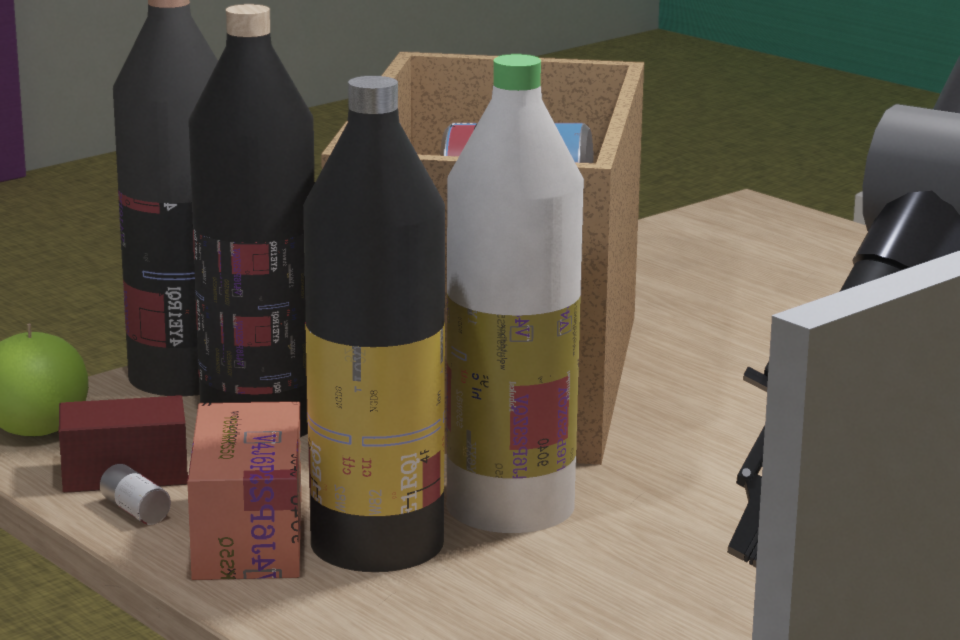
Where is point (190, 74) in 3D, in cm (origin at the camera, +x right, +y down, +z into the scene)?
(-21.1, -17.9, 155.8)

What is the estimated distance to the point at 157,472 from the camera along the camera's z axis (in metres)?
1.48

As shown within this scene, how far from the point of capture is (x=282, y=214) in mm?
1496

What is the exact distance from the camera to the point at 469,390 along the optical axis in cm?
139.7

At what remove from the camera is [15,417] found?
5.013 feet

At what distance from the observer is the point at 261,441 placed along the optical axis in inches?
54.57

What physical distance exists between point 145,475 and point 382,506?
21.2 cm

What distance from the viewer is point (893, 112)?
1.21 meters

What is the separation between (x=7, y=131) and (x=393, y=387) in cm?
345.1

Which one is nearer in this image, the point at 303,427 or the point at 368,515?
the point at 368,515

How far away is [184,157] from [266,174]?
0.11 m

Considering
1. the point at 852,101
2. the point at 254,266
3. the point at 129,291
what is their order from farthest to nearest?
the point at 852,101 > the point at 129,291 > the point at 254,266

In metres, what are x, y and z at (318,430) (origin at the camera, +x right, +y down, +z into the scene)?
(-0.102, 0.070, 1.352)

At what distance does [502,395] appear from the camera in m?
1.39

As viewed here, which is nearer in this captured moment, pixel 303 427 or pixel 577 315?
pixel 577 315

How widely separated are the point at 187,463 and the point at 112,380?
0.17m

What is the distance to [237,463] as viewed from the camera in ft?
4.44
